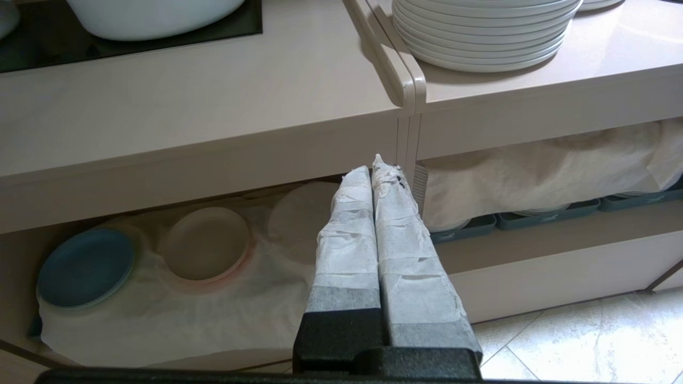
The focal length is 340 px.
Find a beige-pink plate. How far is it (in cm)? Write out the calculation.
Location: (208, 242)
Edge pixels: (171, 269), (243, 218)
Apparent size = √((243 − 171)² + (269 − 218)²) = 88 px
Actual size ≈ 19.1 cm
Depth = focal length × actual size / apparent size = 340 × 19.1 / 88 = 73.8 cm
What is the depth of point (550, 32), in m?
0.412
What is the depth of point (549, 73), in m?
0.436
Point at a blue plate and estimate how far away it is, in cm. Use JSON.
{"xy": [85, 266], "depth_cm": 78.0}
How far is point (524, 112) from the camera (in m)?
0.450
